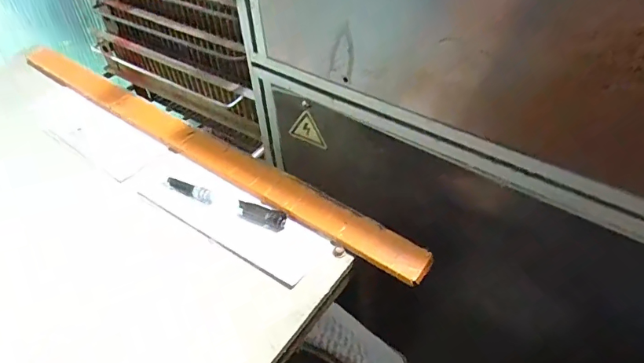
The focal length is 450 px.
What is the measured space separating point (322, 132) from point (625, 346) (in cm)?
37.1

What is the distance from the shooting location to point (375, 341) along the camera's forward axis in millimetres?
508

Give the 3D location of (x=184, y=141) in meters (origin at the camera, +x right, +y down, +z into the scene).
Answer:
(-0.153, -0.044, 0.503)

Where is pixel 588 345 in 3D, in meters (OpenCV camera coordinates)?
(0.286, 0.176, 0.486)

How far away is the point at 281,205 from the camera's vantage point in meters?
0.423

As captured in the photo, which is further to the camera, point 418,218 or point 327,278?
point 418,218

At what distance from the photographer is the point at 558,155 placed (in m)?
0.425

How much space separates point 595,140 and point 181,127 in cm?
41.3

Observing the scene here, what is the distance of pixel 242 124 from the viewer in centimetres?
73.7

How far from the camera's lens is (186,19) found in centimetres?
70.9

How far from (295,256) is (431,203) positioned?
0.579ft

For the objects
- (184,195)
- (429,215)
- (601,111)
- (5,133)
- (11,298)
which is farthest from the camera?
(5,133)

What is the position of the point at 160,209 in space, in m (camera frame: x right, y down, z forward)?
(-0.159, 0.028, 0.448)

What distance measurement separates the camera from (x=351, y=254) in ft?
1.290

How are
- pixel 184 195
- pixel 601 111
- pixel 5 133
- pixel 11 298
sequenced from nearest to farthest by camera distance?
1. pixel 601 111
2. pixel 11 298
3. pixel 184 195
4. pixel 5 133

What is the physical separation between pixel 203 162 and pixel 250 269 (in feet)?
0.468

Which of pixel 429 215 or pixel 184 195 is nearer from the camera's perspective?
pixel 184 195

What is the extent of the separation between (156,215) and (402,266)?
0.242 m

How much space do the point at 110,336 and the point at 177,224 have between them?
114 mm

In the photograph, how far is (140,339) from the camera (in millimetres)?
366

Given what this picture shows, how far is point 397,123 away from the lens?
0.406m

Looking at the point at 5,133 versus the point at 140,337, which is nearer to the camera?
the point at 140,337

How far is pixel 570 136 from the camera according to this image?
394mm
